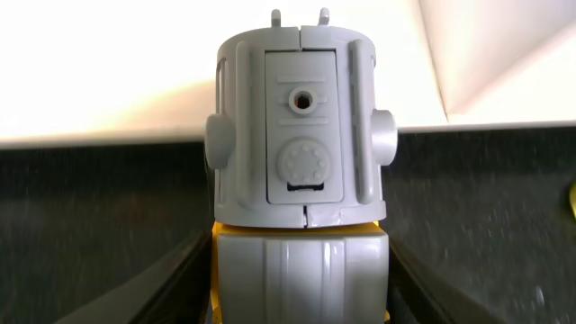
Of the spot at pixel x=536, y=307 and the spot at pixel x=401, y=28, the spot at pixel x=536, y=307 is lower.
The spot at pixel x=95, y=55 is 8.2 cm above the work surface.
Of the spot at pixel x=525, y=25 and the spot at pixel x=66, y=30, the spot at pixel x=525, y=25 is higher.
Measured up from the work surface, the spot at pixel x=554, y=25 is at 14.4 cm.
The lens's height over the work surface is 23.1 cm.
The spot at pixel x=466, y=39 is 10.6 cm above the work surface.
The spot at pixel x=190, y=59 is 8.2 cm above the work surface.
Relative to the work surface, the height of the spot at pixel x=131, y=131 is 8.1 cm.
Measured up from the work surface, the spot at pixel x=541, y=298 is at 0.0 cm.
